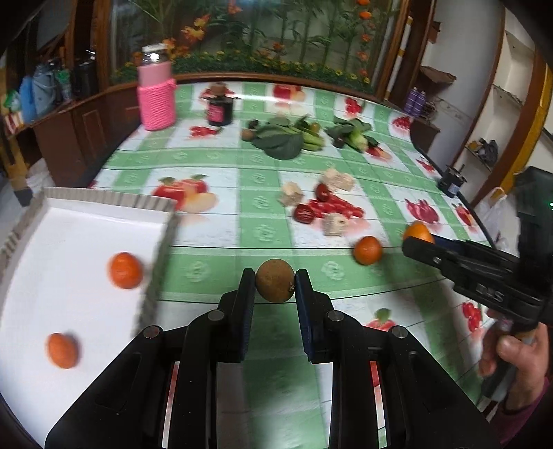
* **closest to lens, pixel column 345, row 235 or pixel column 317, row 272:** pixel column 317, row 272
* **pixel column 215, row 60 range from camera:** 92.2 cm
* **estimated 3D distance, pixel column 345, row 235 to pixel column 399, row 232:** 9.5 cm
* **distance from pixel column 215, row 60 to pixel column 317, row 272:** 128.2 cm
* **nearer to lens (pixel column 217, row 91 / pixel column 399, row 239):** pixel column 399, row 239
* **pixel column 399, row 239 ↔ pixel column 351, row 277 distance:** 11.0 cm
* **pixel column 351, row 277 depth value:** 21.0 cm
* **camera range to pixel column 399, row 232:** 26.9 cm
